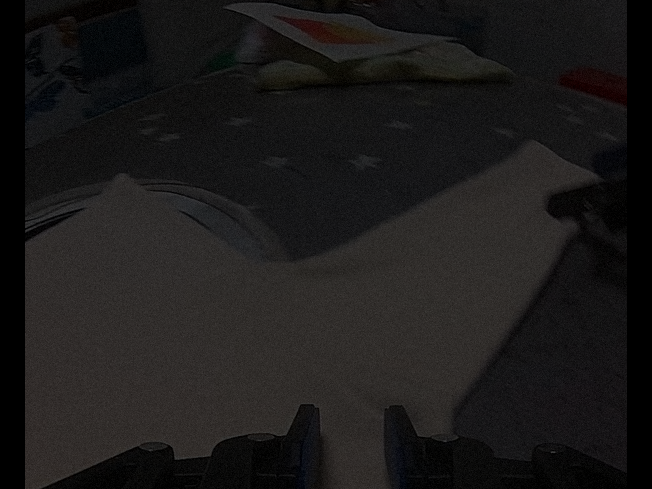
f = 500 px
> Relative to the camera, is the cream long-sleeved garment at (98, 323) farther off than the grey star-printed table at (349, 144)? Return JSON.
{"result": false}
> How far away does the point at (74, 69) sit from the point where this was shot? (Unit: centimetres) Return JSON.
{"result_cm": 156.2}
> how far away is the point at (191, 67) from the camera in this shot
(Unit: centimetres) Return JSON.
{"result_cm": 182.5}
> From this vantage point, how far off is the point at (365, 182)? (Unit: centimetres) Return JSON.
{"result_cm": 34.3}
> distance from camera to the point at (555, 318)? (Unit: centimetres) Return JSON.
{"result_cm": 21.8}
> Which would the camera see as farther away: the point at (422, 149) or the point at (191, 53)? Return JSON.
{"result": "point at (191, 53)"}
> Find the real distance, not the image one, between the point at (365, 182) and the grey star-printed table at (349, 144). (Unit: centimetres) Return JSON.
{"result_cm": 7.1}
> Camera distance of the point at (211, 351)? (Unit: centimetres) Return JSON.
{"result_cm": 21.5}
